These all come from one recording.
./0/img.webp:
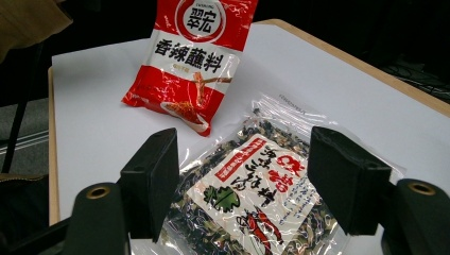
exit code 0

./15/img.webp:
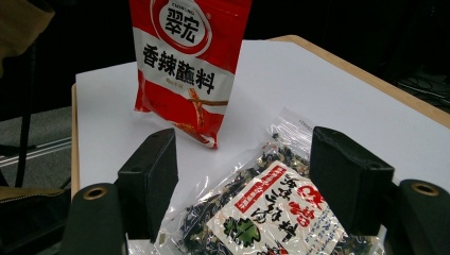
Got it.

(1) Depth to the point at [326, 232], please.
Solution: Somewhere near 219 millimeters.
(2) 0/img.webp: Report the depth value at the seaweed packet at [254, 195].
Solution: It's about 225 millimeters away.
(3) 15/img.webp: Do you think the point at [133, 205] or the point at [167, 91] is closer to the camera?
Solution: Looks like the point at [133, 205].
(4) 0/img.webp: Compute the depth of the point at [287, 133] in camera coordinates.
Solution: It's roughly 292 millimeters from the lens.
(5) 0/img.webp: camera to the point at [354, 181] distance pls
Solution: About 70 millimeters.
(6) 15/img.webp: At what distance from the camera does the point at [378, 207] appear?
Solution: That's 70 millimeters.
